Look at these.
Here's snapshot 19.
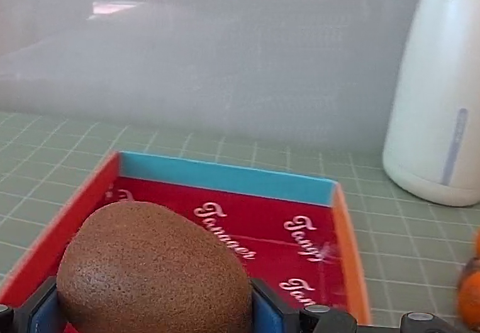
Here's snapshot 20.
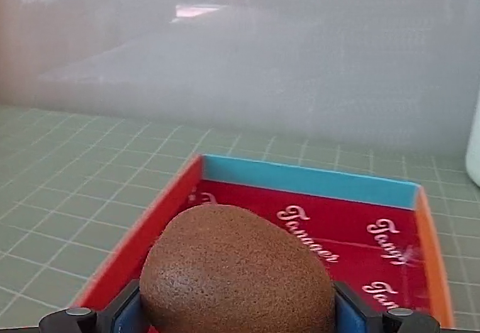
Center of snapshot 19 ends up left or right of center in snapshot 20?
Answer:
Right.
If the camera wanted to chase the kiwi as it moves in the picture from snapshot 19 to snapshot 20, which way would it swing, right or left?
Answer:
Right.
